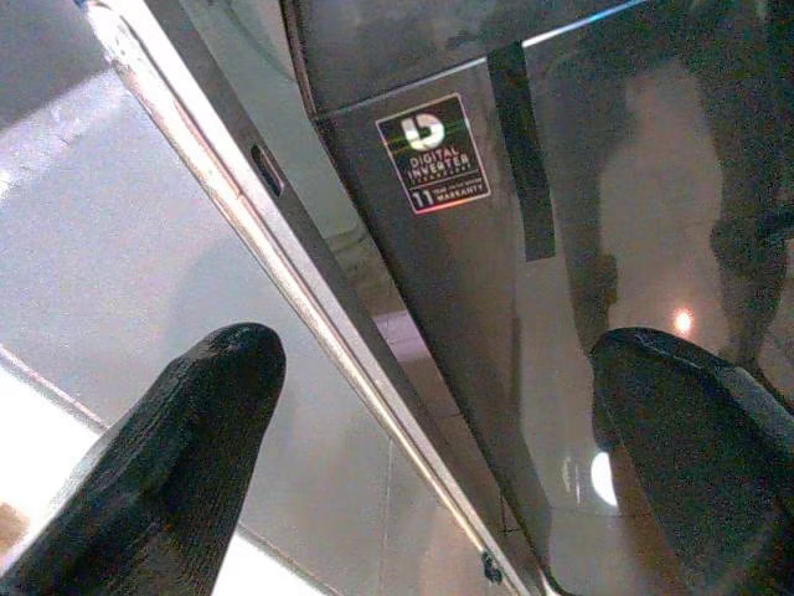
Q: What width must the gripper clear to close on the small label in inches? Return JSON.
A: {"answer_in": 1.9}
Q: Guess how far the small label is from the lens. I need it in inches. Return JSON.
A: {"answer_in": 11.0}
